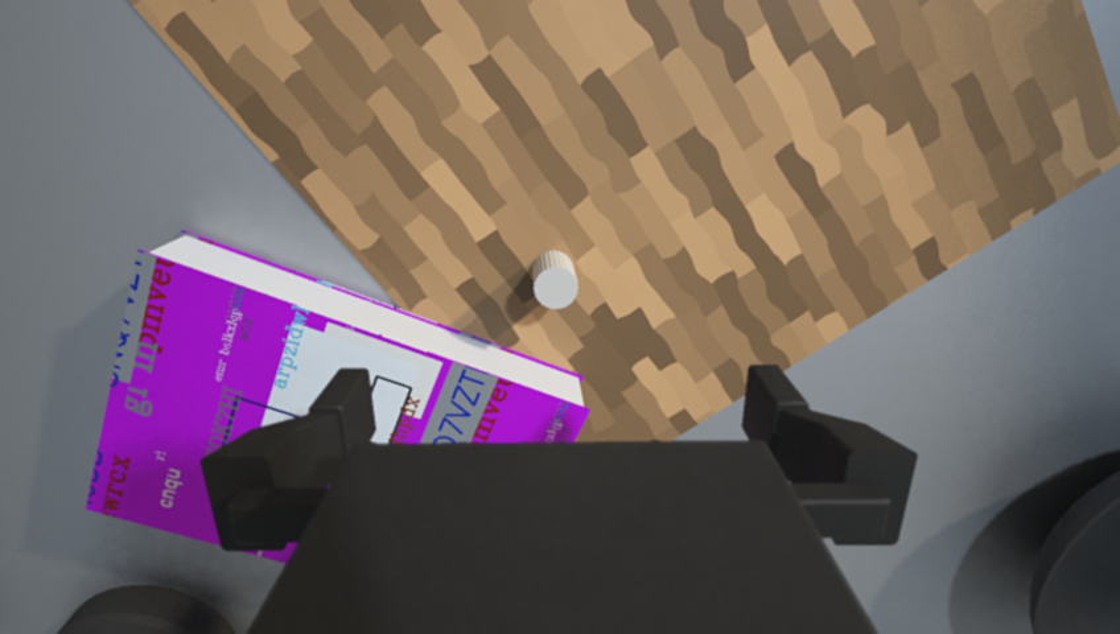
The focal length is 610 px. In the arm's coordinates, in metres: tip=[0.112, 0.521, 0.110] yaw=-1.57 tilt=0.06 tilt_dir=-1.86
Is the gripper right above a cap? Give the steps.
Cap: at (555, 280)
Going straight down, the gripper lands at: (545, 284)
Offset right in the image ≈ 0.004 m
Offset up in the image ≈ 0.002 m
Image right, in the arm's axes = (cos(yaw), sin(yaw)) = (cos(-1.57), sin(-1.57)) = (0.001, -1.000)
Image up, in the arm's axes = (-sin(yaw), cos(yaw)) = (1.000, 0.001)
Move = offset right × image right + offset up × image up = 0.004 × (0.001, -1.000) + 0.002 × (1.000, 0.001) = (0.002, -0.004) m
Target = tip + move = (0.112, 0.521) + (0.002, -0.004) = (0.114, 0.517) m
Distance to move = √(0.002² + (-0.004)²) = 0.004 m
Lined up (within 0.02 m)? 0.004 < 0.02, so yes
